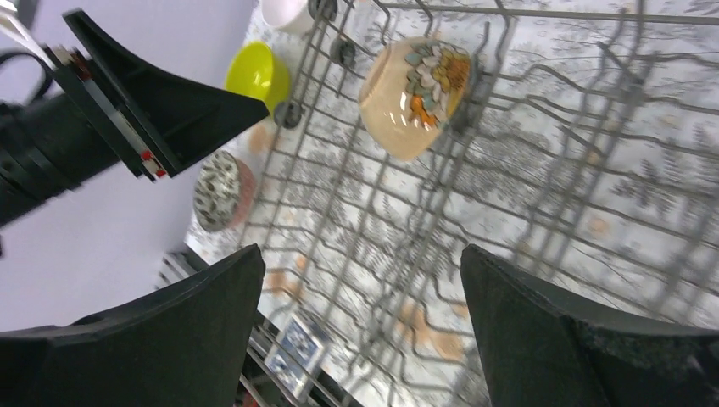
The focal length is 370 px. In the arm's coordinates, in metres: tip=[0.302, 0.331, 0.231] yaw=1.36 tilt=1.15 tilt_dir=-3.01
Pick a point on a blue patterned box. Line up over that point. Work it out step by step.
Blue patterned box: pixel (303, 339)
Going straight down, the gripper lands at: (513, 259)
Gap right in the image ≈ -0.245 m
Gap up in the image ≈ -0.091 m
Image right, in the arm's axes = (cos(yaw), sin(yaw)) = (cos(1.36), sin(1.36)) = (0.209, 0.978)
Image up, in the arm's axes = (-sin(yaw), cos(yaw)) = (-0.978, 0.209)
Move = gap right · image right + gap up · image up = -0.245 · (0.209, 0.978) + (-0.091) · (-0.978, 0.209) = (0.038, -0.259) m
Goal = tip + move = (0.302, 0.331) + (0.038, -0.259) = (0.340, 0.072) m
Length of the move = √(0.038² + (-0.259)²) = 0.262 m
Lined up already (within 0.02 m)? 0.262 ≥ 0.02, so no
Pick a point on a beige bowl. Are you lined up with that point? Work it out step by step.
Beige bowl: pixel (420, 71)
Going straight down, the gripper lands at: (513, 259)
Gap right in the image ≈ -0.032 m
Gap up in the image ≈ 0.145 m
Image right, in the arm's axes = (cos(yaw), sin(yaw)) = (cos(1.36), sin(1.36)) = (0.209, 0.978)
Image up, in the arm's axes = (-sin(yaw), cos(yaw)) = (-0.978, 0.209)
Move = gap right · image right + gap up · image up = -0.032 · (0.209, 0.978) + 0.145 · (-0.978, 0.209) = (-0.148, -0.001) m
Goal = tip + move = (0.302, 0.331) + (-0.148, -0.001) = (0.154, 0.330) m
Length of the move = √((-0.148)² + (-0.001)²) = 0.148 m
Lined up (within 0.02 m)? 0.148 ≥ 0.02, so no
